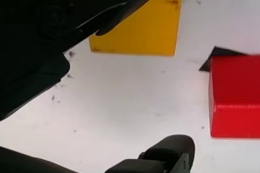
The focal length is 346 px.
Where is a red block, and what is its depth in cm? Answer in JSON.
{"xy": [249, 96], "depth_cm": 23.1}
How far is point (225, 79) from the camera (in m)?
0.245
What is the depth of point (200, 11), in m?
0.230
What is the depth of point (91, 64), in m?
0.290
